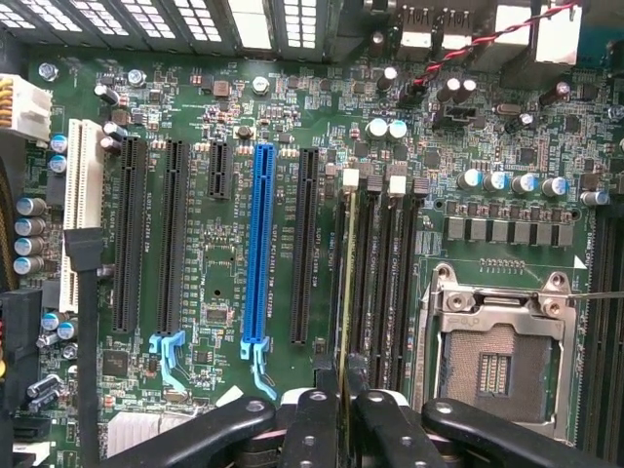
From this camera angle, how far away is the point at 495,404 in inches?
7.23

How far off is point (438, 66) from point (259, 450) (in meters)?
0.151

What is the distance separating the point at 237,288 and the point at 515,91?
16.4 cm

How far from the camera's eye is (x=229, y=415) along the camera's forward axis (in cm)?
9.5

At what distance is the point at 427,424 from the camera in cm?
9.7

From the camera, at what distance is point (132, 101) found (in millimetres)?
182

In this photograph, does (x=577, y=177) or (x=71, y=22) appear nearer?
(x=71, y=22)

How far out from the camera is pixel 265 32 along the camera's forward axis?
0.160 meters

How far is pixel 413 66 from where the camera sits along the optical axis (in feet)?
0.596

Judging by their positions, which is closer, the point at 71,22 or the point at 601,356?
the point at 71,22

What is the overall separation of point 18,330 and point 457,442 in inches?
7.13

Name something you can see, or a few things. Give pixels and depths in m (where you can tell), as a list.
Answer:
- empty processor socket (497,351): 0.183 m
- ram (345,283)

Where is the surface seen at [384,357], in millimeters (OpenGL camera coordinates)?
(35, -57, -183)

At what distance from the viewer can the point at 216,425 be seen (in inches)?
3.57

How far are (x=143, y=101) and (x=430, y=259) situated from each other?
15.7cm

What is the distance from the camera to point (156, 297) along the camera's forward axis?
0.604ft

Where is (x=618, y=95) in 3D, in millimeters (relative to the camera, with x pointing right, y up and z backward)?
(149, 70, -184)
